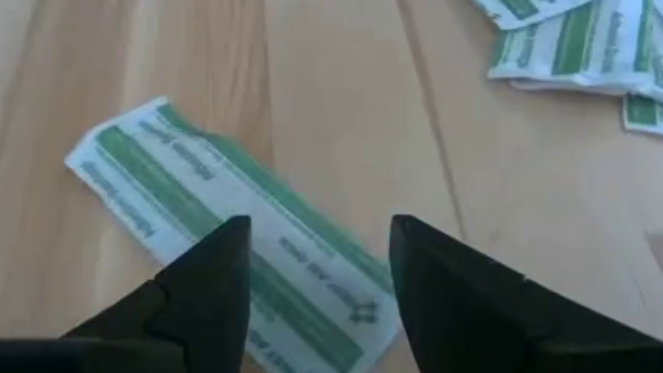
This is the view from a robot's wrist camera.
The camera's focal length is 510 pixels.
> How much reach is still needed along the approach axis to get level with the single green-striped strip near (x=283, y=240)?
1.1 cm
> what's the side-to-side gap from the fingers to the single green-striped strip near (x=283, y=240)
0.9 cm left
